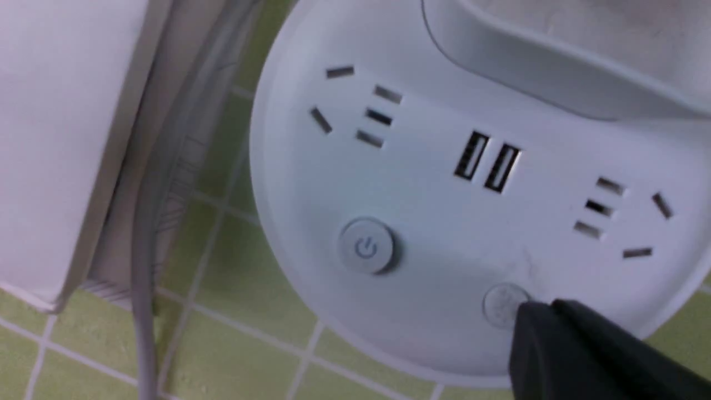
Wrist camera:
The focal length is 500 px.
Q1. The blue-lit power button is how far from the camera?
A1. 13.9 centimeters

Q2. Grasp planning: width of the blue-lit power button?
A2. 1.5 centimeters

